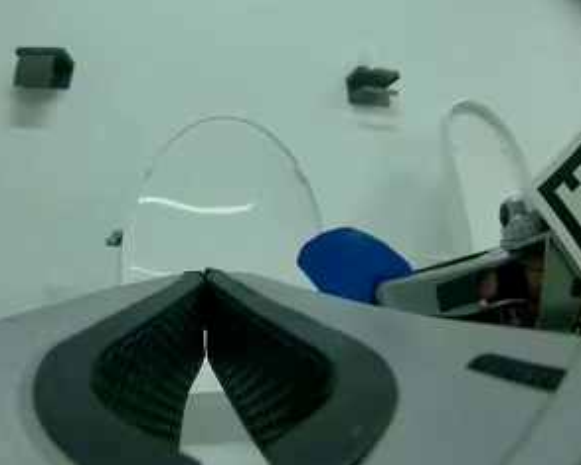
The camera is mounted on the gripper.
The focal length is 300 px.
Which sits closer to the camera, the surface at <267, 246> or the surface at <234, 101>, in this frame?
That's the surface at <267, 246>.
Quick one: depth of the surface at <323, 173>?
94.3 centimetres or so.
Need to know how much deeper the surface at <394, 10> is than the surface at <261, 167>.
Around 50.9 centimetres, I think.
